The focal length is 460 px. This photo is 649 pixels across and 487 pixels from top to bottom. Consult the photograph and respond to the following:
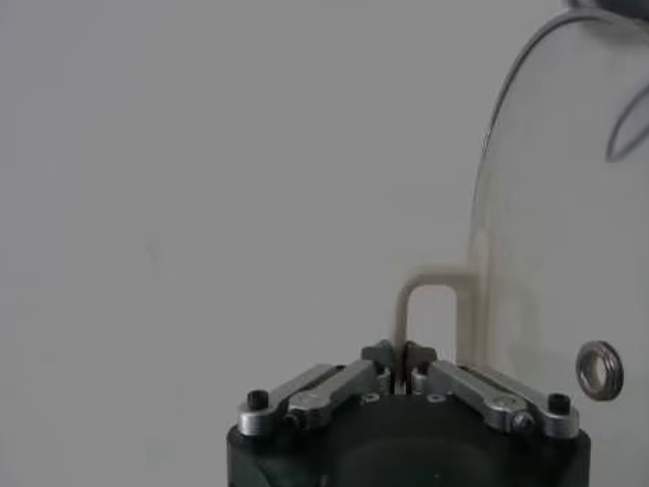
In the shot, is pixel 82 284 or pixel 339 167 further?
pixel 82 284

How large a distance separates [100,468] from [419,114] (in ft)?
1.938

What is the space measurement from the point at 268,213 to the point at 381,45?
0.232m

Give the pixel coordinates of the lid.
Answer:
[646,263]

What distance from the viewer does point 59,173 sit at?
57.1 cm

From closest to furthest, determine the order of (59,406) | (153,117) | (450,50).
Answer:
(450,50)
(153,117)
(59,406)

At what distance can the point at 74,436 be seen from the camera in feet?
1.993

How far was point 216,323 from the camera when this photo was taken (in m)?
0.578

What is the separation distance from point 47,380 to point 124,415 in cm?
10.4

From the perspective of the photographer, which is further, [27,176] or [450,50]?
[27,176]

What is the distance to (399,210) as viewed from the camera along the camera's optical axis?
1.743ft

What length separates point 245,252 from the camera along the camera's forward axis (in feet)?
1.852

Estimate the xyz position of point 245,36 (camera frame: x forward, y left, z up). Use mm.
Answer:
(527, 88, 233)

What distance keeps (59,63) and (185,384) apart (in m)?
0.404

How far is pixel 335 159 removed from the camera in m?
0.534

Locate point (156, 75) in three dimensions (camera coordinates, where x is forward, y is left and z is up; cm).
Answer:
(54.4, 19.1, 19.2)

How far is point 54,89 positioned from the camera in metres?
0.555

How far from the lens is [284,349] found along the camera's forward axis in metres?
0.570
